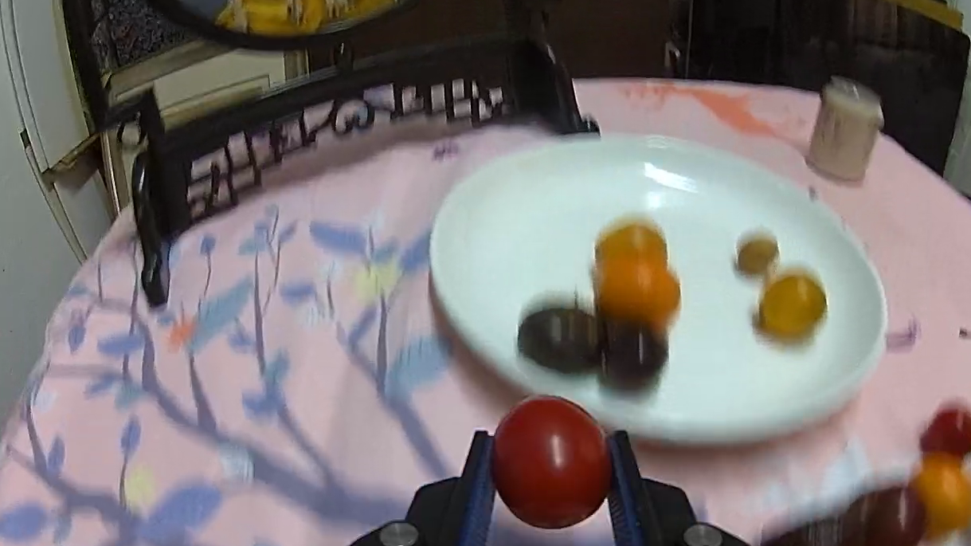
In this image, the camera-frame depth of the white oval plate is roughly 0.34 m.
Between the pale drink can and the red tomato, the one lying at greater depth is the pale drink can.
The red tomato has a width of 0.03 m.
